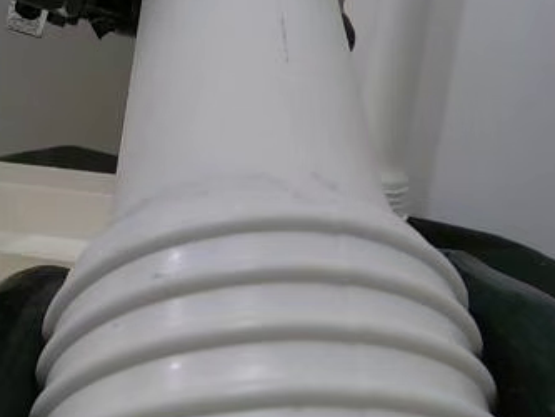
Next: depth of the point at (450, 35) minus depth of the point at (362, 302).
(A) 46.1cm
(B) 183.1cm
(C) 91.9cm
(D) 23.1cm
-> A
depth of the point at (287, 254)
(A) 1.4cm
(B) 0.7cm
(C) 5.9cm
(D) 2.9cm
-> C
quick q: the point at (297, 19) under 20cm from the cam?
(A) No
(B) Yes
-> B
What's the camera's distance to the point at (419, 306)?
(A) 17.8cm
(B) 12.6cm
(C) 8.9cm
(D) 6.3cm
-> D
